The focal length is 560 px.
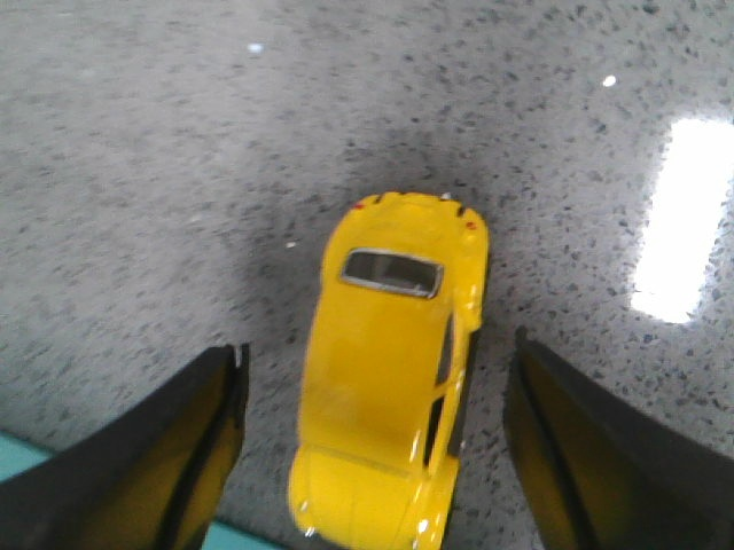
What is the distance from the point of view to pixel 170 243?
202mm

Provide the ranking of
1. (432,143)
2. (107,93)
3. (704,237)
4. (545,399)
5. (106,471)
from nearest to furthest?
(106,471) < (545,399) < (704,237) < (432,143) < (107,93)

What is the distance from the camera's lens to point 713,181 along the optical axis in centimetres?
14.8

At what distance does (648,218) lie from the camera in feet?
0.503

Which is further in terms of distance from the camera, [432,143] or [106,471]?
[432,143]

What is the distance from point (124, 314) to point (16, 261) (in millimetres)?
55

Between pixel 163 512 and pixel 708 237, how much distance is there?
5.62 inches

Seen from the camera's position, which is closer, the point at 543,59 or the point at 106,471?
the point at 106,471

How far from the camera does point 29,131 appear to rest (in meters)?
0.219

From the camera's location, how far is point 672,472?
0.067 metres

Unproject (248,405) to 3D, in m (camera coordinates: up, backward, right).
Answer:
(-0.054, -0.195, -0.041)

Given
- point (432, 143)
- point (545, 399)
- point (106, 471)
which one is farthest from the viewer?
point (432, 143)

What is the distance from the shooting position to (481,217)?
16.7 cm

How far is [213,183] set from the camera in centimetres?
19.5

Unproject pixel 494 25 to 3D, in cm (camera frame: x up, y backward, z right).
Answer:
(6.5, -16.4, 3.7)

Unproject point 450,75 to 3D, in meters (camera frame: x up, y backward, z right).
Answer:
(0.052, -0.168, 0.024)

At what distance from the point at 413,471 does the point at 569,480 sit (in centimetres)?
6.0

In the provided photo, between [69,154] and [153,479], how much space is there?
17.4cm

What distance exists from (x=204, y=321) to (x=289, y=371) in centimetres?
3.6

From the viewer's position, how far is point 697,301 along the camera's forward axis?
0.151 metres

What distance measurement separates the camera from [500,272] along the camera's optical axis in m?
0.166

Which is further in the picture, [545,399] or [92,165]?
[92,165]

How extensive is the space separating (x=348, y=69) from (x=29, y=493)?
0.478 ft
